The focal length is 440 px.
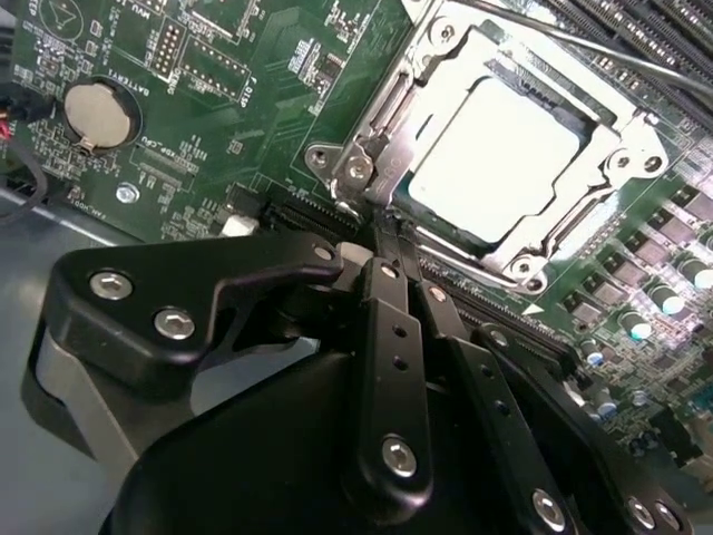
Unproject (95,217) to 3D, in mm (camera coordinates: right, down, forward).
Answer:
(-95, -17, 161)

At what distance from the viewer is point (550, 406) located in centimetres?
9.9

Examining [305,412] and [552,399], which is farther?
[552,399]

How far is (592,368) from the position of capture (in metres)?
0.186

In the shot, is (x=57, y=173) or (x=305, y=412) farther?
(x=57, y=173)

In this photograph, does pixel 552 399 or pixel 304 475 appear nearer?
pixel 304 475

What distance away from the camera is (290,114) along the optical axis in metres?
0.139

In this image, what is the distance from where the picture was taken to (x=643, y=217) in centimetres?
15.3

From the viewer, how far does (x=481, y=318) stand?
17.6 cm

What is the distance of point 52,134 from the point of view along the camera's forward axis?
0.477 feet

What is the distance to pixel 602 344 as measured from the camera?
0.183 metres

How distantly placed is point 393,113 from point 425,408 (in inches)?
3.59

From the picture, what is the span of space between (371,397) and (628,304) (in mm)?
146

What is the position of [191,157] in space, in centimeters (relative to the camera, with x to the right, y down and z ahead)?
(-5.5, -3.6, 14.8)

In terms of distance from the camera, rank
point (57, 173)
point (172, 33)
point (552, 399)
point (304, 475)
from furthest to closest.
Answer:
point (57, 173) > point (172, 33) > point (552, 399) > point (304, 475)

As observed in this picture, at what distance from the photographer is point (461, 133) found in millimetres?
133

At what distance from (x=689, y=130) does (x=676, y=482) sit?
15.5 centimetres

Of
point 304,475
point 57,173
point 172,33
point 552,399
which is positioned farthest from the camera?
point 57,173

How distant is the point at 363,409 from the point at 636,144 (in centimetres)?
12.7

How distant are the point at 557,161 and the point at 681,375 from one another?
0.125m

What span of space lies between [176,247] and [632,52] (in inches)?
5.29

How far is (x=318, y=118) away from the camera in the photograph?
0.459 feet

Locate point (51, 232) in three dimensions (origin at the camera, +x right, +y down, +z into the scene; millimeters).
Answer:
(-103, -11, 149)
